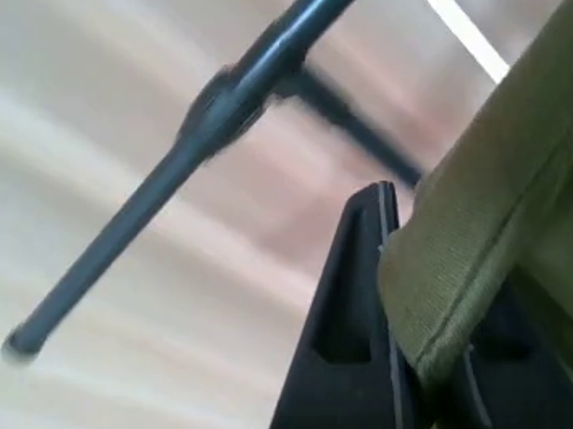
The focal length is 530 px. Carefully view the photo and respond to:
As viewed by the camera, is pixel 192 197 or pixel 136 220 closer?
pixel 136 220

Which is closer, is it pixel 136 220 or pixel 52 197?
pixel 136 220

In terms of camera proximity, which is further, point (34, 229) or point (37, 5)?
point (34, 229)

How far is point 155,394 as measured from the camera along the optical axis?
2.664 ft

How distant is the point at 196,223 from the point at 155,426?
412 mm

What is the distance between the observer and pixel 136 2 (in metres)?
0.47

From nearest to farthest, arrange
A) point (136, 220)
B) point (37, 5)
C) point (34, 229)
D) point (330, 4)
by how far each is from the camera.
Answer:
point (330, 4) → point (136, 220) → point (37, 5) → point (34, 229)

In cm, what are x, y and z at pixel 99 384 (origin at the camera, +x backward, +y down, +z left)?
(-79.0, 24.3, 26.4)

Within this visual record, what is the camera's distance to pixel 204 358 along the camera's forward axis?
2.529 ft

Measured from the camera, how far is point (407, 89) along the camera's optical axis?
54.8 cm

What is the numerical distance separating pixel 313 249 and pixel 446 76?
0.864 ft

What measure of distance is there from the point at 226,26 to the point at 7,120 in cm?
22.8

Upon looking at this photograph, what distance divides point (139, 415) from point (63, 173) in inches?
17.21

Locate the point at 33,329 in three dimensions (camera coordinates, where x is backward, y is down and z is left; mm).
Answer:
(-317, 65, 141)

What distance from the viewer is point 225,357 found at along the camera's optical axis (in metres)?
0.77

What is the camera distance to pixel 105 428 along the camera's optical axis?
85.3 cm

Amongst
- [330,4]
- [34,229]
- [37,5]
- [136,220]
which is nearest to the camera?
[330,4]

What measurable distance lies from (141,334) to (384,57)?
0.48 m

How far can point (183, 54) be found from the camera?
1.653 feet

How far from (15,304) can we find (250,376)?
325mm

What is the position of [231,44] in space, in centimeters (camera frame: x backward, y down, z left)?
(-50.1, -15.8, 4.9)

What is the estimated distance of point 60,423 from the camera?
0.84 metres

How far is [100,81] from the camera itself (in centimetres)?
51.9
